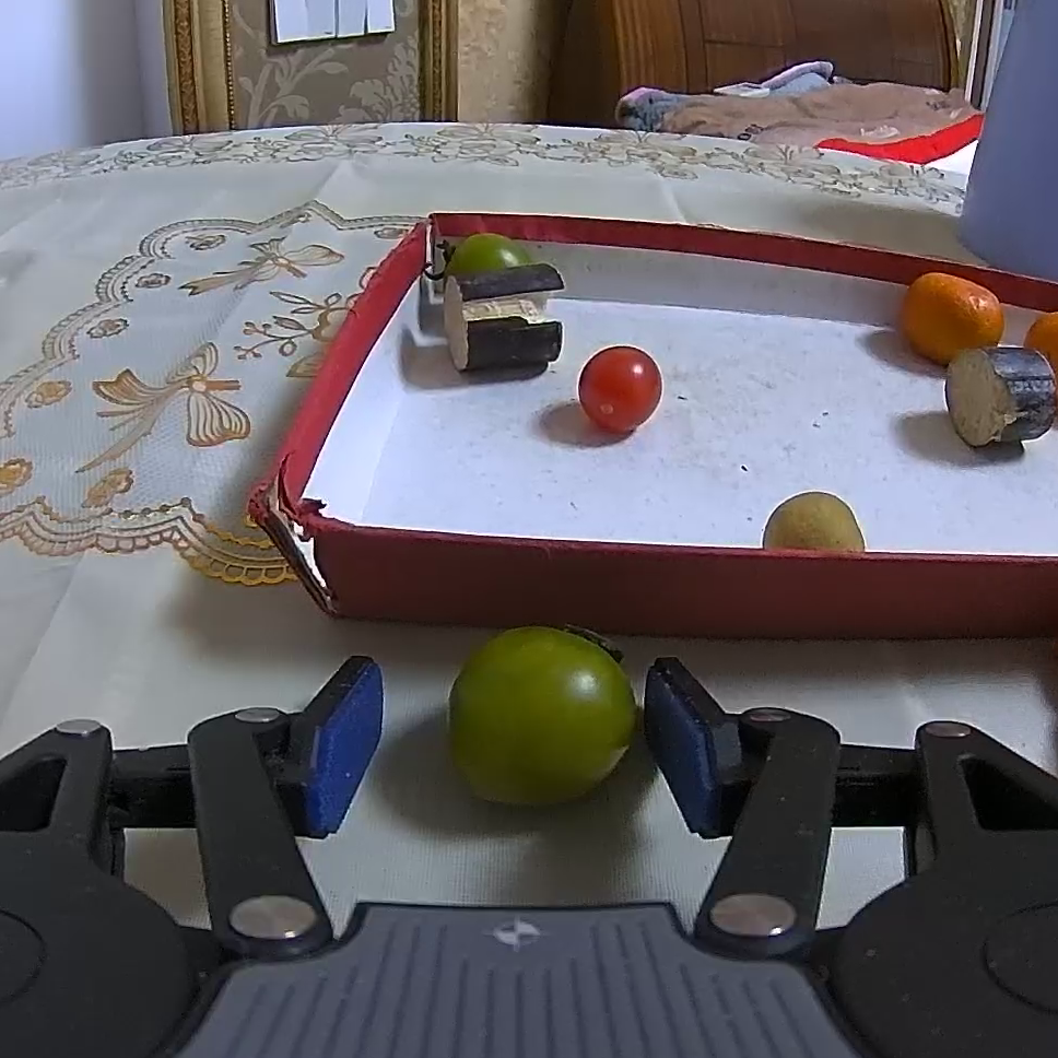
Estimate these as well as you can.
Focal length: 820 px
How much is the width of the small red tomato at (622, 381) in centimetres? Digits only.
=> 2.7
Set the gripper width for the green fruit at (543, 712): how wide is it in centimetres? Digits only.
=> 3.3
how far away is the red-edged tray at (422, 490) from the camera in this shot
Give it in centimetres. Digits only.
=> 22.9
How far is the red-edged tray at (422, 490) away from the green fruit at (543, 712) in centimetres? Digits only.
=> 10.4
